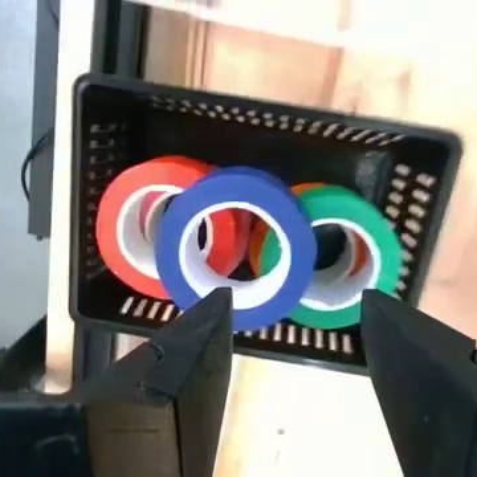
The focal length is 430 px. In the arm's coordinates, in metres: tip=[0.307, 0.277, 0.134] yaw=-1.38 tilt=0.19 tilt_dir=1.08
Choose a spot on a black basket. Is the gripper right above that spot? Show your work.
Black basket: at (260, 111)
Where the gripper would land: (311, 263)
Gap right in the image ≈ -0.022 m
Gap up in the image ≈ 0.055 m
Image right, in the arm's axes = (cos(yaw), sin(yaw)) = (cos(-1.38), sin(-1.38)) = (0.190, -0.982)
Image up, in the arm's axes = (-sin(yaw), cos(yaw)) = (0.982, 0.190)
Move = gap right · image right + gap up · image up = -0.022 · (0.190, -0.982) + 0.055 · (0.982, 0.190) = (0.050, 0.032) m
New position = tip + move = (0.307, 0.277) + (0.050, 0.032) = (0.357, 0.309) m
Length of the move = √(0.050² + 0.032²) = 0.059 m
Lined up (within 0.02 m)? 0.059 ≥ 0.02, so no
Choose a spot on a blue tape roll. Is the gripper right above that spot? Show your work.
Blue tape roll: at (235, 245)
Where the gripper would land: (311, 263)
Gap right in the image ≈ -0.034 m
Gap up in the image ≈ -0.001 m
Image right, in the arm's axes = (cos(yaw), sin(yaw)) = (cos(-1.38), sin(-1.38)) = (0.190, -0.982)
Image up, in the arm's axes = (-sin(yaw), cos(yaw)) = (0.982, 0.190)
Move = gap right · image right + gap up · image up = -0.034 · (0.190, -0.982) + (-0.001) · (0.982, 0.190) = (-0.007, 0.033) m
New position = tip + move = (0.307, 0.277) + (-0.007, 0.033) = (0.300, 0.310) m
Length of the move = √((-0.007)² + 0.033²) = 0.034 m
Lined up (within 0.02 m)? 0.034 ≥ 0.02, so no
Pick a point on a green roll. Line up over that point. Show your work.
Green roll: at (346, 259)
Where the gripper would land: (311, 263)
Gap right in the image ≈ 0.015 m
Gap up in the image ≈ -0.013 m
Image right, in the arm's axes = (cos(yaw), sin(yaw)) = (cos(-1.38), sin(-1.38)) = (0.190, -0.982)
Image up, in the arm's axes = (-sin(yaw), cos(yaw)) = (0.982, 0.190)
Move = gap right · image right + gap up · image up = 0.015 · (0.190, -0.982) + (-0.013) · (0.982, 0.190) = (-0.010, -0.017) m
New position = tip + move = (0.307, 0.277) + (-0.010, -0.017) = (0.297, 0.260) m
Length of the move = √((-0.010)² + (-0.017)²) = 0.01972 m
Already lined up (within 0.02 m)? 0.01972 < 0.02, so yes
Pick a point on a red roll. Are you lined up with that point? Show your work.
Red roll: at (134, 225)
Where the gripper would land: (311, 263)
Gap right in the image ≈ -0.078 m
Gap up in the image ≈ 0.008 m
Image right, in the arm's axes = (cos(yaw), sin(yaw)) = (cos(-1.38), sin(-1.38)) = (0.190, -0.982)
Image up, in the arm's axes = (-sin(yaw), cos(yaw)) = (0.982, 0.190)
Move = gap right · image right + gap up · image up = -0.078 · (0.190, -0.982) + 0.008 · (0.982, 0.190) = (-0.007, 0.078) m
New position = tip + move = (0.307, 0.277) + (-0.007, 0.078) = (0.300, 0.355) m
Length of the move = √((-0.007)² + 0.078²) = 0.078 m
Lined up (within 0.02 m)? 0.078 ≥ 0.02, so no
